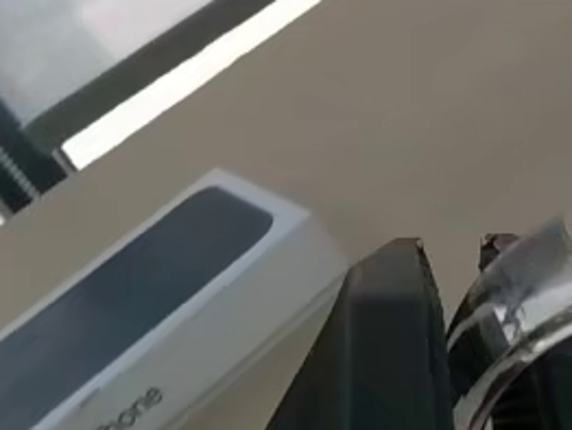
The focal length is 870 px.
pixel column 3, row 252-pixel column 289, row 282 closer to camera:
pixel column 289, row 282
pixel column 110, row 400 z-depth:
26.8 cm
depth reading for pixel column 239, row 335:
28.0 cm
nearer to lens (pixel column 167, row 280 / pixel column 195, row 190):
pixel column 167, row 280
pixel column 258, row 350 z distance from camera:
28.4 cm
pixel column 3, row 252 to pixel column 239, row 335 straight line:
25.0 cm
